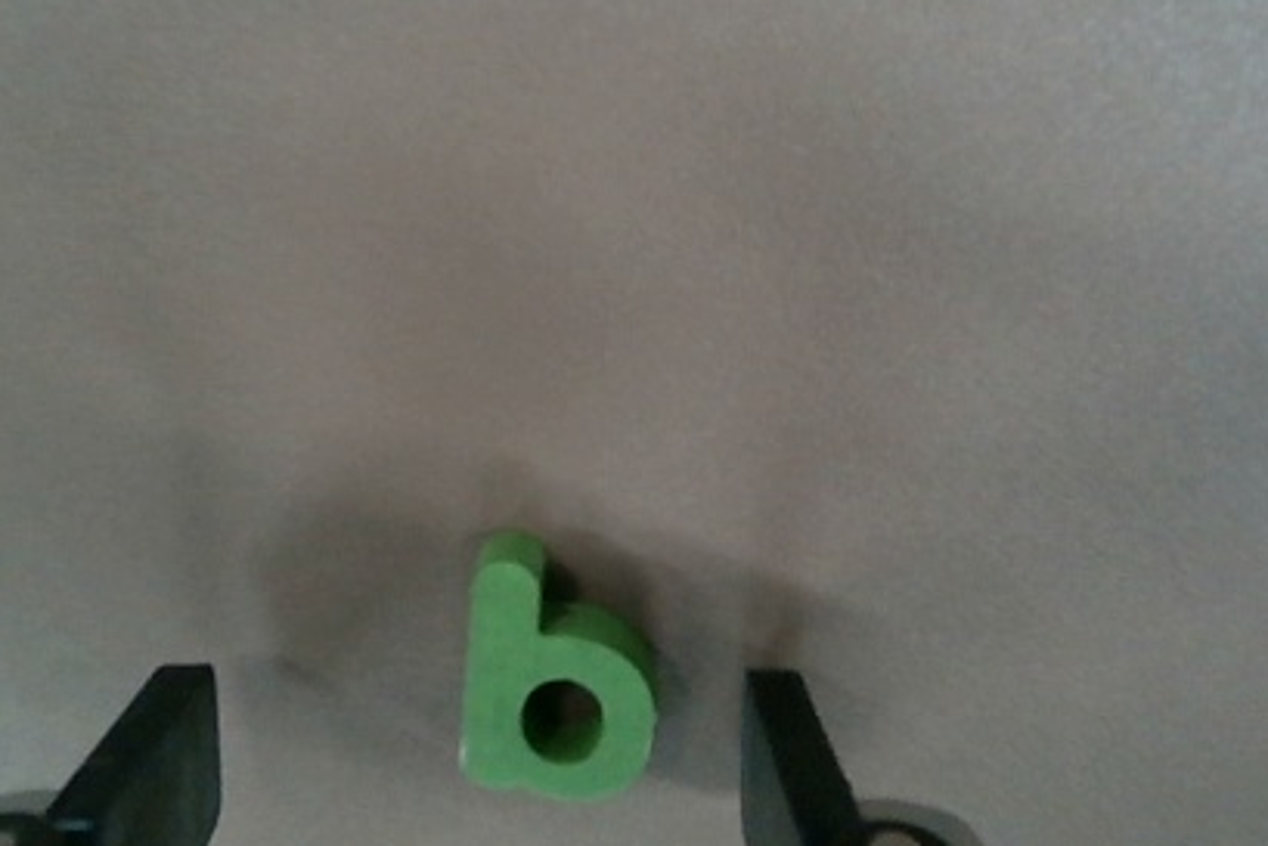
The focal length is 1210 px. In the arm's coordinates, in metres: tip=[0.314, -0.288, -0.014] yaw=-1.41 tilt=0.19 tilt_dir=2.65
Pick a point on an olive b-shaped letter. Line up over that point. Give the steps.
Olive b-shaped letter: at (559, 674)
Where the gripper would land: (476, 761)
Gap right in the image ≈ 0.014 m
Gap up in the image ≈ 0.024 m
Image right, in the arm's axes = (cos(yaw), sin(yaw)) = (cos(-1.41), sin(-1.41)) = (0.160, -0.987)
Image up, in the arm's axes = (-sin(yaw), cos(yaw)) = (0.987, 0.160)
Move = gap right · image right + gap up · image up = 0.014 · (0.160, -0.987) + 0.024 · (0.987, 0.160) = (0.026, -0.010) m
New position = tip + move = (0.314, -0.288) + (0.026, -0.010) = (0.340, -0.298) m
Distance to move = √(0.026² + (-0.010)²) = 0.028 m
Lined up to begin with (within 0.02 m)? 0.028 ≥ 0.02, so no
